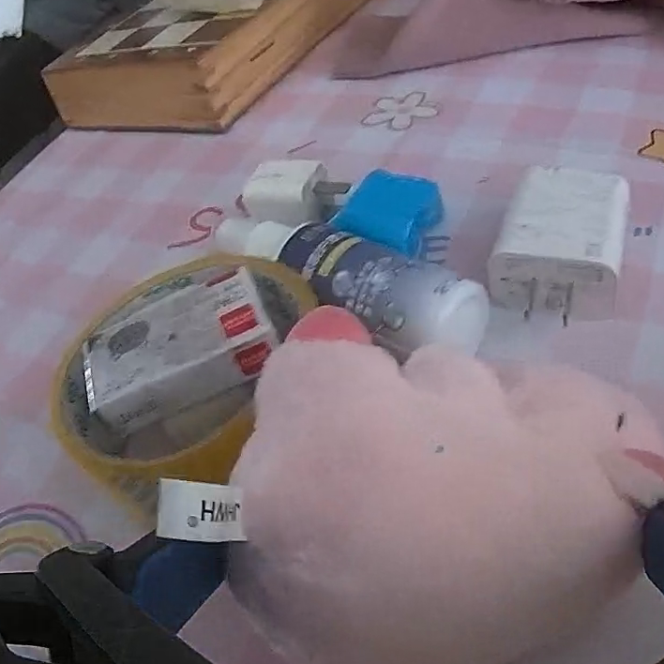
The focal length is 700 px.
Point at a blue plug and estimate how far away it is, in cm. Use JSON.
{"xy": [391, 209], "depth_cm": 26.2}
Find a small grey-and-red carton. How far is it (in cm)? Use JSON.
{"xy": [183, 355], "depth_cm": 18.4}
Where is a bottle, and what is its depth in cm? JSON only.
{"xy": [382, 279], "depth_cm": 22.3}
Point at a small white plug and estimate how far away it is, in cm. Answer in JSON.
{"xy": [284, 188], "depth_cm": 27.7}
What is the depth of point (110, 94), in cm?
37.6
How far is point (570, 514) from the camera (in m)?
0.123
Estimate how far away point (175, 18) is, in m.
0.384
